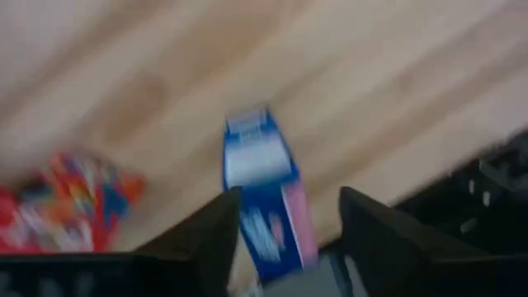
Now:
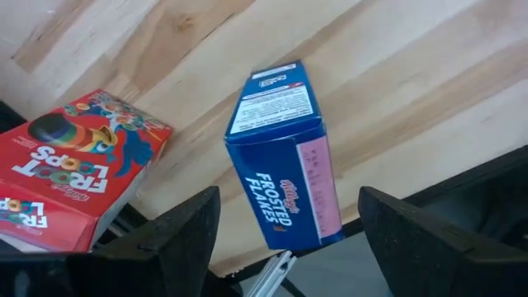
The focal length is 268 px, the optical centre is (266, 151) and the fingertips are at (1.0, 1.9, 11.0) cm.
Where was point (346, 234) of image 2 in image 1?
[319, 259]
